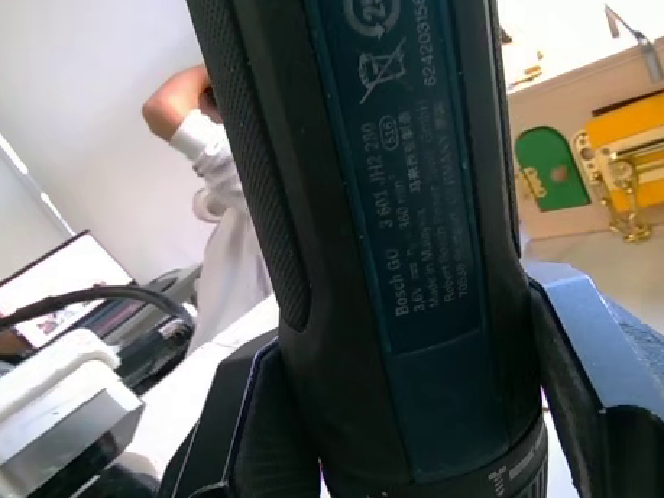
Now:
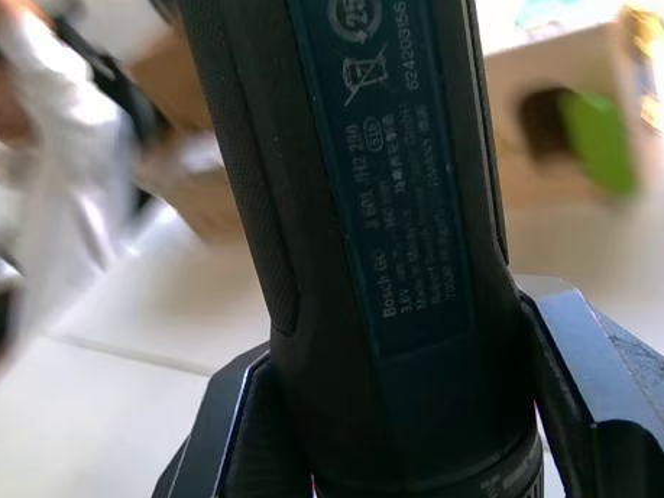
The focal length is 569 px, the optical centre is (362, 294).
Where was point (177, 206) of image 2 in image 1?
hidden
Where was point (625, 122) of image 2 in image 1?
out of view
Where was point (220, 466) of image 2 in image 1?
on the gripper
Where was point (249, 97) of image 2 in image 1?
on the gripper
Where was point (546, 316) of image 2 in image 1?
on the gripper
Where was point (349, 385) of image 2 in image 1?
on the gripper
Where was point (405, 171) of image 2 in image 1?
moved
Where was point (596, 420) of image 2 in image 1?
on the gripper
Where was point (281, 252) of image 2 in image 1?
on the gripper
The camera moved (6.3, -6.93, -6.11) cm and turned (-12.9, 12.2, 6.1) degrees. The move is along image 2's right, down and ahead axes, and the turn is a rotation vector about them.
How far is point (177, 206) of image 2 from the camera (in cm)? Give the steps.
Match in image 1: hidden, so can't triangulate
Depth by eye ~ 65.5 cm
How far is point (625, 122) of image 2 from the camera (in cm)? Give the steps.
Match in image 1: out of view, so can't triangulate
Depth by eye ~ 33.6 cm
